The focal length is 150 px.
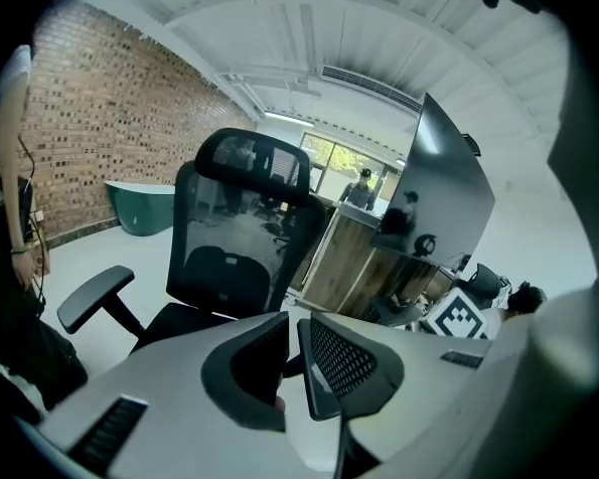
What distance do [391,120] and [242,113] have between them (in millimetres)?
3328

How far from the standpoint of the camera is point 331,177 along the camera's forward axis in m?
3.810

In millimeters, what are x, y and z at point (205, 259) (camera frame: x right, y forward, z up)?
(-318, 469, -69)

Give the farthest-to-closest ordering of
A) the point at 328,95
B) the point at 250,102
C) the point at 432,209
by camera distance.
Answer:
the point at 250,102
the point at 328,95
the point at 432,209

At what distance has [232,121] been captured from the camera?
279.2 cm

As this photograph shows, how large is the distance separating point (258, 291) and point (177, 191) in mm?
441

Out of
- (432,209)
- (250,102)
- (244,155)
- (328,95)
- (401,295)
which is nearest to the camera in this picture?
(244,155)

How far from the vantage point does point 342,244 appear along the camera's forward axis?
45.04 inches

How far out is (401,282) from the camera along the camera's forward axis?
1.050 m

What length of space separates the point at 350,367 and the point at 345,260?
1163mm

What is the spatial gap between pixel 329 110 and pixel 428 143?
9.723ft

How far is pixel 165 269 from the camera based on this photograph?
119.6cm

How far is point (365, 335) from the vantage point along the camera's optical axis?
2.71 inches

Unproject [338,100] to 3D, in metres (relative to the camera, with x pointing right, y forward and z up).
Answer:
(0.660, 1.954, 2.350)

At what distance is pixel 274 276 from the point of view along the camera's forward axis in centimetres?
52.6

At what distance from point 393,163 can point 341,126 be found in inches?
67.67

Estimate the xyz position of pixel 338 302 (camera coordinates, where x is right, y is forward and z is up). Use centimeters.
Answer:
(35.0, 129.1, -56.7)

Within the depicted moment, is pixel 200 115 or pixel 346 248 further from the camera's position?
pixel 200 115

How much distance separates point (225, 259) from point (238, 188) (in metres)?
0.237

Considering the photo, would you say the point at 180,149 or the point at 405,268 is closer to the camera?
the point at 405,268

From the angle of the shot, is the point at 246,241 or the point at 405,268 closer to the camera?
the point at 246,241

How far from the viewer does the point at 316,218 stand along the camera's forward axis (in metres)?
0.507

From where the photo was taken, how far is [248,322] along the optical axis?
8.5 cm
